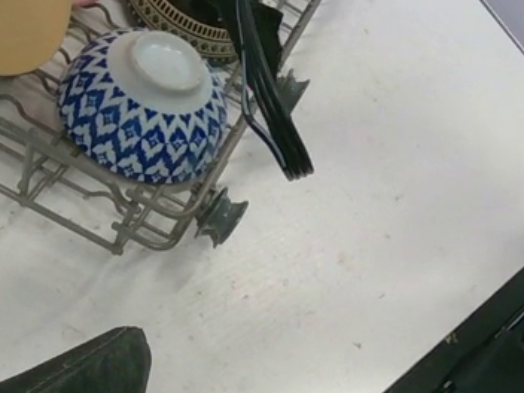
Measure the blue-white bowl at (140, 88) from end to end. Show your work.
True size ≈ 10.4 cm
Opposite edges: (64, 76), (222, 131)
Apparent size = sqrt((222 - 64)^2 + (131 - 76)^2) = 167 px
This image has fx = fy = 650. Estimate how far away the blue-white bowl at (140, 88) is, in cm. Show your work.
Depth = focal length * true size / apparent size = 650 * 10.4 / 167 = 40.5 cm
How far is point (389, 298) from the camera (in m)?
0.51
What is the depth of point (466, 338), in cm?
53.4
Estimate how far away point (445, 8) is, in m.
0.74
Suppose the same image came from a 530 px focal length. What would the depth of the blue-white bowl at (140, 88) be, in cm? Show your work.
Depth = focal length * true size / apparent size = 530 * 10.4 / 167 = 33.0 cm
